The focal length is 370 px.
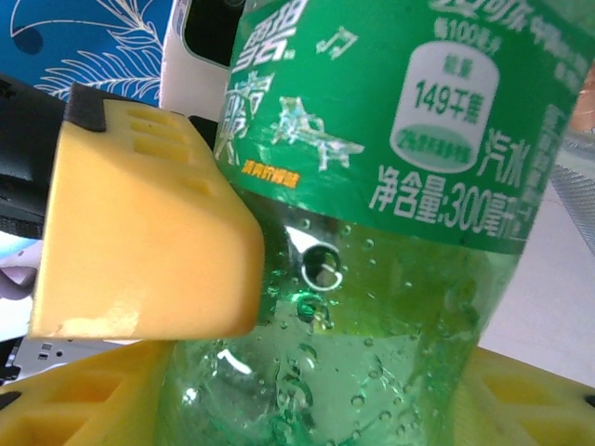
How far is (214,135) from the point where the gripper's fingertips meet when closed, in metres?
0.072

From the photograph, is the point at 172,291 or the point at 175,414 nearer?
the point at 172,291

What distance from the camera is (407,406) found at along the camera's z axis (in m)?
0.065

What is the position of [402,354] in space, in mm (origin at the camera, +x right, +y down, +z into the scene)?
(18, 23, 63)

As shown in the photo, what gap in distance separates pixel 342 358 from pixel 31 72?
2.110ft

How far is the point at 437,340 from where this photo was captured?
64mm

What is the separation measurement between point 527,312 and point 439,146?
1.349 feet

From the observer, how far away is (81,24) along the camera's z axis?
0.525m

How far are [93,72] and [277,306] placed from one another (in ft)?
2.066

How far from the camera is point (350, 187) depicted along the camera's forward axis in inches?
2.25

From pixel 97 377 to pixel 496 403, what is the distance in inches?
2.91

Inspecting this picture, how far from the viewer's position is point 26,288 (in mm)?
238

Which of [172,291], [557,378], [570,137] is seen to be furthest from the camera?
[570,137]

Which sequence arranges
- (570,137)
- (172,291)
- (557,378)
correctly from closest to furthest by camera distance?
(172,291) → (557,378) → (570,137)

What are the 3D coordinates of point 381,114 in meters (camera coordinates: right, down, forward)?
(0.013, -0.016, 0.055)

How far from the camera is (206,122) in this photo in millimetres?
120

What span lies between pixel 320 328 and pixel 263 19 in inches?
2.21

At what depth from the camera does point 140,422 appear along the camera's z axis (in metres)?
0.067

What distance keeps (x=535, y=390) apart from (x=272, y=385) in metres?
0.049

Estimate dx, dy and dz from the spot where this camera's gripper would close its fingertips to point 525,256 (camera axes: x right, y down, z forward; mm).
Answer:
(259, 5, 316)

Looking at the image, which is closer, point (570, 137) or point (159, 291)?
point (159, 291)

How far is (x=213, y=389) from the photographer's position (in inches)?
2.69

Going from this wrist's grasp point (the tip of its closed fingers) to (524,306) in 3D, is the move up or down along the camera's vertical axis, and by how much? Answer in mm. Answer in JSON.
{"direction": "down", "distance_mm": 56}

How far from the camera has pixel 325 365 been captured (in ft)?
0.208

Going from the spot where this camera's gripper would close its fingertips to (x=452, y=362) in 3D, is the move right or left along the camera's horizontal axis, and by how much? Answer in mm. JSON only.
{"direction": "right", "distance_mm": 27}

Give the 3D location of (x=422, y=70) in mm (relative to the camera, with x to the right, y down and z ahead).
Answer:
(19, -23, 55)
